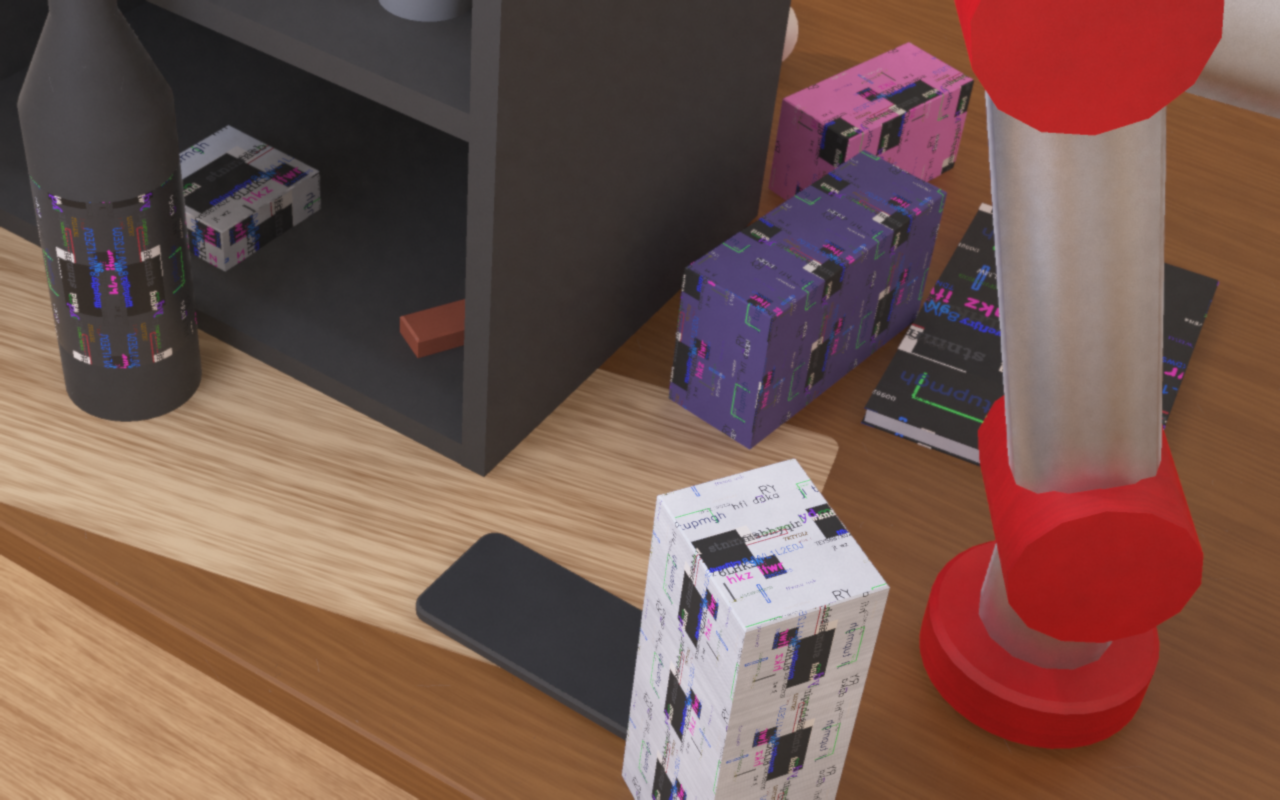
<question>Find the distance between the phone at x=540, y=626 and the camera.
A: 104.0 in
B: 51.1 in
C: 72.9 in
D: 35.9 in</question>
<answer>D</answer>
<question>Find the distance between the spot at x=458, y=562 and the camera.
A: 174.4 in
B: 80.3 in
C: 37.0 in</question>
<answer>C</answer>
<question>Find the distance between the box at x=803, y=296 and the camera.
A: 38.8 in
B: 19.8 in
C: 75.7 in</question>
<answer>A</answer>
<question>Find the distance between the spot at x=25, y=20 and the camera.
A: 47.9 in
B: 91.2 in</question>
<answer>A</answer>
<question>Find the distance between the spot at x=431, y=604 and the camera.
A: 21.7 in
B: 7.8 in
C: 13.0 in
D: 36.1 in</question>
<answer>D</answer>
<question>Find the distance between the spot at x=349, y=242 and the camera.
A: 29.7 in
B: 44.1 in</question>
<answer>B</answer>
